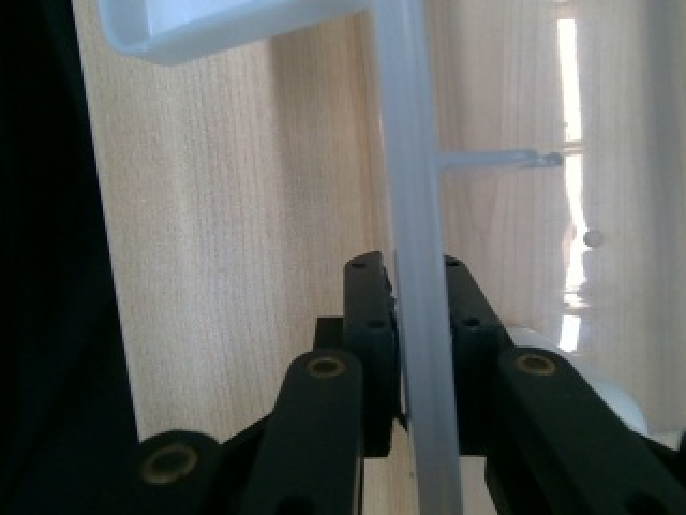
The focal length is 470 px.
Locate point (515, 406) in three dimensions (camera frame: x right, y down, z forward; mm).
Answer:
(24, 20, 62)

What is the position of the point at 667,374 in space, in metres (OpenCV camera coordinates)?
(0.112, 0.040, 0.155)

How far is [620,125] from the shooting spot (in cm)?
14.5

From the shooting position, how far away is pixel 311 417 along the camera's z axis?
0.199 ft

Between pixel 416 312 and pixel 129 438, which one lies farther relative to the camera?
pixel 129 438

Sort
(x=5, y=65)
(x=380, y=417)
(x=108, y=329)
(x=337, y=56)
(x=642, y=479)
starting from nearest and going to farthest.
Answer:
(x=642, y=479), (x=380, y=417), (x=337, y=56), (x=5, y=65), (x=108, y=329)

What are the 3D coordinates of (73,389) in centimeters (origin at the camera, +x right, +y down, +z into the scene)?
(-12.3, 6.1, 21.7)

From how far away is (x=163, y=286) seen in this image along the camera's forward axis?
152 mm

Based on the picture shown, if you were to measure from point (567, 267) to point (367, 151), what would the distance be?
0.248 feet

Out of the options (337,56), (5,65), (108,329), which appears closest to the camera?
(337,56)

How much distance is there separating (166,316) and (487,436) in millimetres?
113

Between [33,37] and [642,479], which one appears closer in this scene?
[642,479]

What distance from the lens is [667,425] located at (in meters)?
0.157

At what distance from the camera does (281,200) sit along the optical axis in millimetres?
149

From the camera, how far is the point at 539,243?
15.0 cm

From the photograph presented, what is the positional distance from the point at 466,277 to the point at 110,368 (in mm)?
193

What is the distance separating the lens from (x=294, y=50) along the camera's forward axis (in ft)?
0.475

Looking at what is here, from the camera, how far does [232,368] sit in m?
0.155

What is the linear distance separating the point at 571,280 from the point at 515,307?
0.021 m

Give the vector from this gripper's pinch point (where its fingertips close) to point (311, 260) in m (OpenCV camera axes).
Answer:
(-0.023, -0.008, 0.039)

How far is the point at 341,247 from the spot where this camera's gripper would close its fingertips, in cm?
4.3

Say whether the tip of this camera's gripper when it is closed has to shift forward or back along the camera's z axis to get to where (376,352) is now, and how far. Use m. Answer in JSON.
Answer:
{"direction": "back", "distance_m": 0.035}

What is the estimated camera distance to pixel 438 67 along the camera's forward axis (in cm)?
14.4

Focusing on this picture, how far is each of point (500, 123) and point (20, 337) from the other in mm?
199

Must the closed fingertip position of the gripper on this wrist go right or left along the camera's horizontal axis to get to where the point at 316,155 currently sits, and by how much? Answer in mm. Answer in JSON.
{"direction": "left", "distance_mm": 22}

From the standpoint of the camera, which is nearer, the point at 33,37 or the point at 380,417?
the point at 380,417

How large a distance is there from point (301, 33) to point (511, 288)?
105 mm
